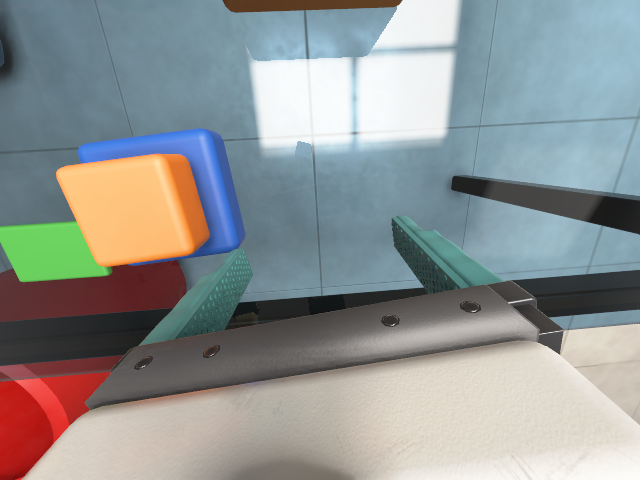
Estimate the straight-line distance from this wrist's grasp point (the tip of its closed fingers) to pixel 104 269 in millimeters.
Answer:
189

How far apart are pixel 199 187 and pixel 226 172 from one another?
0.077ft

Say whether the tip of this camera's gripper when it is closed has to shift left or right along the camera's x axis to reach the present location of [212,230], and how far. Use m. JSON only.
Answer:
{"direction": "left", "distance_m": 0.078}

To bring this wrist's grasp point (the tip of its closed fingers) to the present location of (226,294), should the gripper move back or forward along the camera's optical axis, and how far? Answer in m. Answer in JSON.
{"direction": "back", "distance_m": 0.040}

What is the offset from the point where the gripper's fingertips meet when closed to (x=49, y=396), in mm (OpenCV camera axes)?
(-512, 291, 284)

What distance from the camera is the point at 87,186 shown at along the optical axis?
132 millimetres

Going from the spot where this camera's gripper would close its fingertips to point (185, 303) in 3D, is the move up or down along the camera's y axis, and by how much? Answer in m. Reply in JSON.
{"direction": "down", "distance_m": 0.026}

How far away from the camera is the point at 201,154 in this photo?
164 millimetres

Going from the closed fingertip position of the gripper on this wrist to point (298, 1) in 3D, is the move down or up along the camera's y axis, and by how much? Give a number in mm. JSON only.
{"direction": "up", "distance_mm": 157}

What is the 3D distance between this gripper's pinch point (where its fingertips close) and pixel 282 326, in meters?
0.115

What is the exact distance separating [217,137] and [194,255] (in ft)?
0.290

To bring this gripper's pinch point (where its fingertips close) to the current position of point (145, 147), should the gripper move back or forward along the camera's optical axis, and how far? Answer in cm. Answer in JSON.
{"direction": "back", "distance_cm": 2.5}

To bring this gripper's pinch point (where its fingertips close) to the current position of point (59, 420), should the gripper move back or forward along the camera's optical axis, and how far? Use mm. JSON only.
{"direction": "forward", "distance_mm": 301}

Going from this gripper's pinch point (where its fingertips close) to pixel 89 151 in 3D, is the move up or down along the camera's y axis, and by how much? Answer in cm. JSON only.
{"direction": "up", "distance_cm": 6.3}

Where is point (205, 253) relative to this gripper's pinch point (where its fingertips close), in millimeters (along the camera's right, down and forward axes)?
(-86, 5, 2)

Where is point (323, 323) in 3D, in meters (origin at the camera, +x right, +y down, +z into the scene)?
(0.001, 0.024, 0.071)

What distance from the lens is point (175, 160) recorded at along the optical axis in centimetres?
14.3

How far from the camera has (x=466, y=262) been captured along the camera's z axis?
10.2 centimetres

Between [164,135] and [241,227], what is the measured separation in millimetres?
80

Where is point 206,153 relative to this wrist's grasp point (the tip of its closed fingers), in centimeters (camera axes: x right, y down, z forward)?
(-7.5, -6.3, -2.1)
